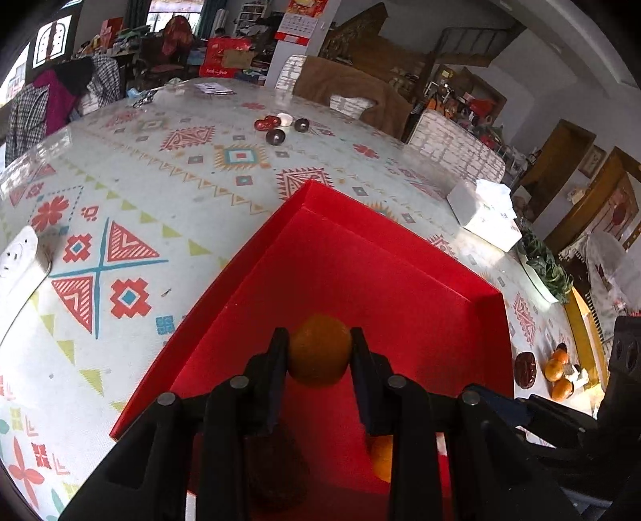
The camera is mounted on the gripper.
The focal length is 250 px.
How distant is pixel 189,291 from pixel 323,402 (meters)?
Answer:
0.111 m
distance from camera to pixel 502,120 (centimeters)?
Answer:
291.3 cm
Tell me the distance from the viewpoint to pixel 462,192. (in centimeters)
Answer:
36.1 cm
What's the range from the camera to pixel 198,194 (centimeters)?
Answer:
20.6 cm
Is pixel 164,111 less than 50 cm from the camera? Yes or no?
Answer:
Yes
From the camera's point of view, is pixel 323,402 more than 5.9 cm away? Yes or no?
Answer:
Yes
